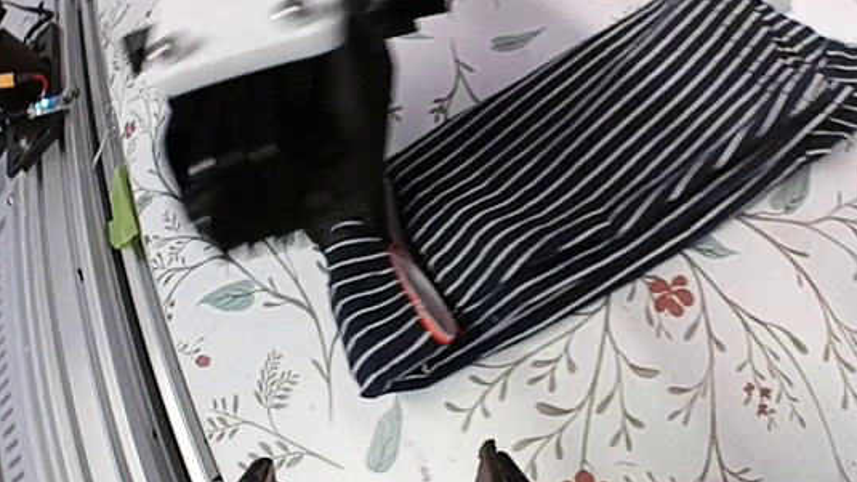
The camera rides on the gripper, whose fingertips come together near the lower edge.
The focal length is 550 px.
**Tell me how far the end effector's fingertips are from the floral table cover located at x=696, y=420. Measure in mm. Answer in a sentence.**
The distance from the fingertips to the floral table cover located at x=696, y=420 is 115 mm.

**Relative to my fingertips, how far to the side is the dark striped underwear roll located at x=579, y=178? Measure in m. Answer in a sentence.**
To be in line with the dark striped underwear roll located at x=579, y=178, the fingertips should slide 0.073 m right.

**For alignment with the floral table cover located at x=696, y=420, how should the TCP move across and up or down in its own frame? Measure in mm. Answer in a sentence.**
The alignment correction needed for the floral table cover located at x=696, y=420 in gripper coordinates is 102 mm right and 38 mm down.

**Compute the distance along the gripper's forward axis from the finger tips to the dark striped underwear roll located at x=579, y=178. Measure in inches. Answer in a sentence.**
Along the gripper's pointing direction, the dark striped underwear roll located at x=579, y=178 lies ahead of the fingertips by 4.3 in.

